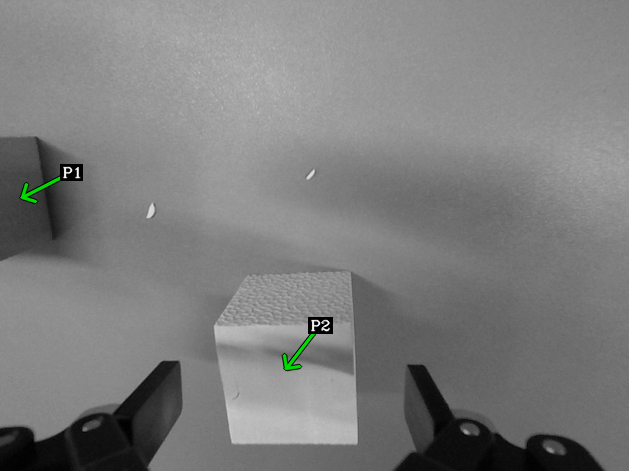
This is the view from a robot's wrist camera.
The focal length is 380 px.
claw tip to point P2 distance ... 0.7 cm
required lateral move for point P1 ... Left
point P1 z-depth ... 19.5 cm
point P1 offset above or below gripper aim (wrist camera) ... Up by 8.1 cm
